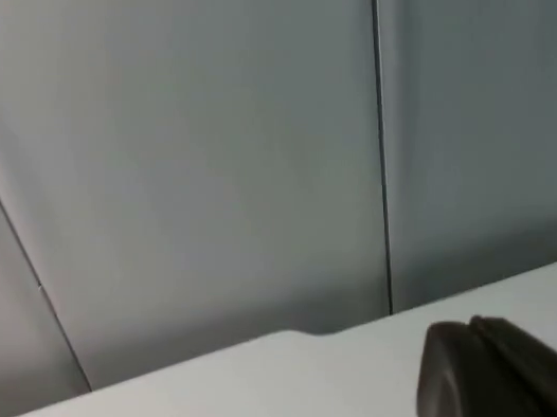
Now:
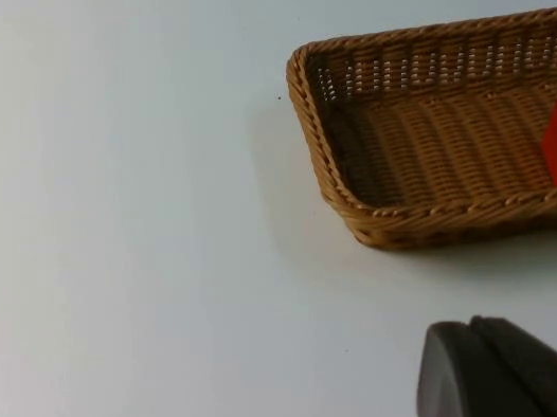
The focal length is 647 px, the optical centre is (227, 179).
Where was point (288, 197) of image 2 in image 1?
out of view
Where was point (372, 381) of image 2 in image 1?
out of view
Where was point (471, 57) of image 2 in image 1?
out of view
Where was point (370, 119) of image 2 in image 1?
out of view
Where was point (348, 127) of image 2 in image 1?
out of view
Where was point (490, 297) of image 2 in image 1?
out of view
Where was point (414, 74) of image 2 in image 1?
out of view
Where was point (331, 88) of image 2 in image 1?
out of view
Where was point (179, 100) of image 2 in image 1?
out of view
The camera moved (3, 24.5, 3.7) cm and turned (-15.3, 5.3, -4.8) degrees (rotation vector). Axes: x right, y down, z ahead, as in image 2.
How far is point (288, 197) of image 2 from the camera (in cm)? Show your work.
In image 1: out of view, so can't triangulate
Estimated depth ≈ 50.5 cm
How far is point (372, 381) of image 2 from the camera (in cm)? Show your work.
In image 1: out of view, so can't triangulate
Estimated depth ≈ 40.3 cm
